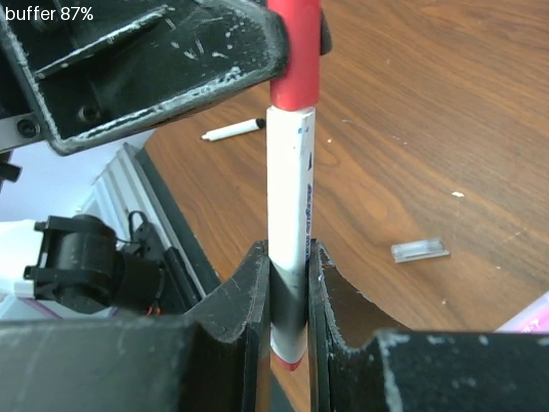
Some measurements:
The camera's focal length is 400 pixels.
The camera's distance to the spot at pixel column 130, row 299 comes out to 455 millimeters.
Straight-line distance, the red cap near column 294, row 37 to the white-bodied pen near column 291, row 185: 37 millimeters.
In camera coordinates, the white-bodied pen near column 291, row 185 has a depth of 106 millimeters.
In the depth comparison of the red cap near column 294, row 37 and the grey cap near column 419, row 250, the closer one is the red cap.
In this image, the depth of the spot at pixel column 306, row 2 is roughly 86 millimeters.
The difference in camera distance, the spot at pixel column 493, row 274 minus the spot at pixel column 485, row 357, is 255 millimeters.
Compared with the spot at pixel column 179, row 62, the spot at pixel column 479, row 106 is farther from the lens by 234 millimeters.
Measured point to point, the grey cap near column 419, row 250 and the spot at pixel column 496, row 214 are 64 millimeters apart.
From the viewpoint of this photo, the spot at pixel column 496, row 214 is 299 millimeters away.
